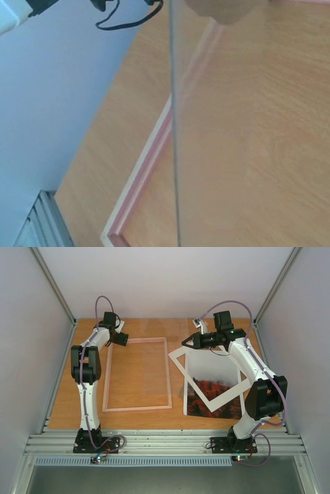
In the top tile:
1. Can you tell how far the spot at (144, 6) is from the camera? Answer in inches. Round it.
about 31 in
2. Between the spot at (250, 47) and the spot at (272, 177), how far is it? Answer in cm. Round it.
about 17 cm
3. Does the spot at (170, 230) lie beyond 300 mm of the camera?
yes
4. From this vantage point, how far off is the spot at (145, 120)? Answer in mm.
about 601 mm
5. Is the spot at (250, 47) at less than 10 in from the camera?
no
